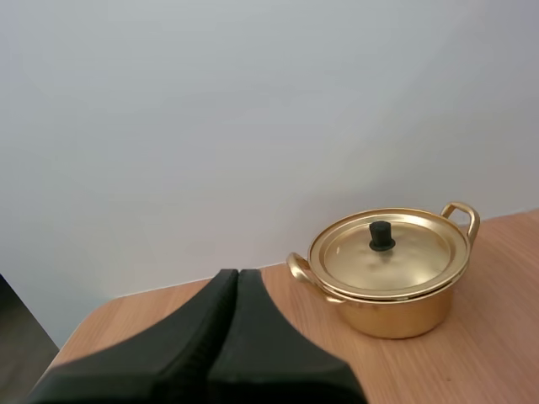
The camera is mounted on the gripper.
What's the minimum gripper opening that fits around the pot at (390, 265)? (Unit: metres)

around 0.161 metres

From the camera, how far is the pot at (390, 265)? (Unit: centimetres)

around 33.2 centimetres

